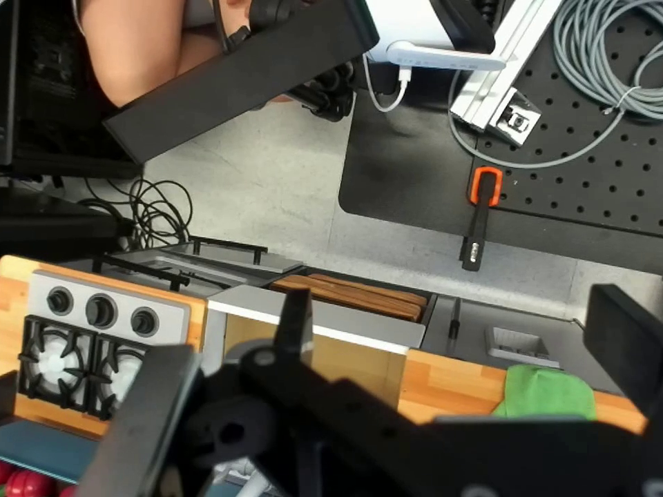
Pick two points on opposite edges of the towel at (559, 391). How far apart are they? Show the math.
Physical size: about 11.9 cm
Endpoints: (503, 391), (593, 392)
Size in pixels = sqrt((593 - 503)^2 + (392 - 391)^2) = 90 px
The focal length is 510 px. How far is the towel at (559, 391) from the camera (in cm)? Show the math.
Depth = focal length * physical size / size in pixels = 510 * 11.9 / 90 = 67.4 cm
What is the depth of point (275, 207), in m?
1.426
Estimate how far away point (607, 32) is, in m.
0.503
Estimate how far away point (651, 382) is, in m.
0.124
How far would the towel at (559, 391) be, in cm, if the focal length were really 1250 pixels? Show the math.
Depth = focal length * physical size / size in pixels = 1250 * 11.9 / 90 = 165.3 cm
